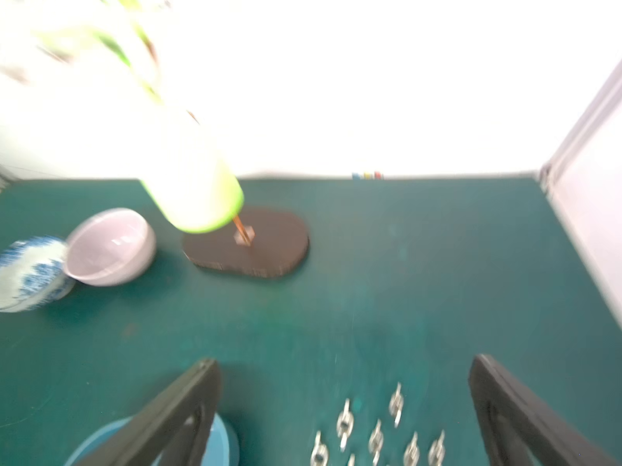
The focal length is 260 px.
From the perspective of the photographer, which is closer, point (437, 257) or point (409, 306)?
point (409, 306)

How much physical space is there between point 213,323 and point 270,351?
0.100 metres

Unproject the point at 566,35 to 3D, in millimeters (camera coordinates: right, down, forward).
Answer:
(372, -267, 350)

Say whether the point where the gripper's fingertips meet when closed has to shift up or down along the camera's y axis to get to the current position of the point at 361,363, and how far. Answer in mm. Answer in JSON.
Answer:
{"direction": "down", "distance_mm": 120}

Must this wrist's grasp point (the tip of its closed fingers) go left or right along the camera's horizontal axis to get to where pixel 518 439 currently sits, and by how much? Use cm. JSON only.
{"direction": "right", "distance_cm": 4.7}

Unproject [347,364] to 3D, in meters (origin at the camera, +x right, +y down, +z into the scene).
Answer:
(0.053, 0.171, 0.364)

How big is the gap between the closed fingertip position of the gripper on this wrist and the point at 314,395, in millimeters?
292

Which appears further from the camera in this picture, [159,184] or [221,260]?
[221,260]

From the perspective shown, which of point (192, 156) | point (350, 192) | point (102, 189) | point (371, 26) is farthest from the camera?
point (102, 189)

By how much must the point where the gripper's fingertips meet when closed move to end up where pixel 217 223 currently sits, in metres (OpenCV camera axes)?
(-0.117, -0.061, 0.224)

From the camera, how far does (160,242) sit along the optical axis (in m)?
0.509

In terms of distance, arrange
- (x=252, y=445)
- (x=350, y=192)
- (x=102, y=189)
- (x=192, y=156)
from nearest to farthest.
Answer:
(x=192, y=156) < (x=252, y=445) < (x=350, y=192) < (x=102, y=189)

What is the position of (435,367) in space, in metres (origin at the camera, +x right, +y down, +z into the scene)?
(0.174, 0.174, 0.352)

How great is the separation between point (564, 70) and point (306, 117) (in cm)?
42.2

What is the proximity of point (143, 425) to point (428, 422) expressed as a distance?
1.167 ft

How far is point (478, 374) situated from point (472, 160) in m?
0.555

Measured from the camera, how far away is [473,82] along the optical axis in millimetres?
411

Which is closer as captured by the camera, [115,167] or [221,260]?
[221,260]

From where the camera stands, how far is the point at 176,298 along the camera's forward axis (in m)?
0.440

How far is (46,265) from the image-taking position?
0.470m

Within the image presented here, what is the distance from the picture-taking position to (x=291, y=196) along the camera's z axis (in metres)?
0.549

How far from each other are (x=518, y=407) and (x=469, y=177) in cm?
59.6

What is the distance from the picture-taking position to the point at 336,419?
0.327 m

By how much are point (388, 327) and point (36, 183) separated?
31.78 inches

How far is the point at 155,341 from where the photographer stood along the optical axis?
1.323ft

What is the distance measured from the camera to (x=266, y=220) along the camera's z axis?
48.4 centimetres

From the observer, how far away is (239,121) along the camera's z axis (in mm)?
508
